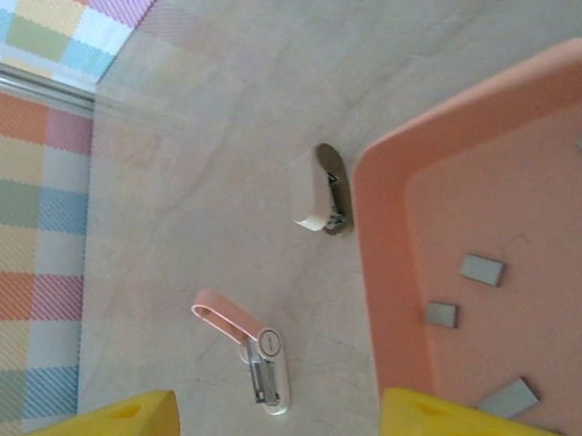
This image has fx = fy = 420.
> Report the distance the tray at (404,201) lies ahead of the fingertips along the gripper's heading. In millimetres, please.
roughly 181 mm
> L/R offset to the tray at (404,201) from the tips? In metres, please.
right by 0.081 m
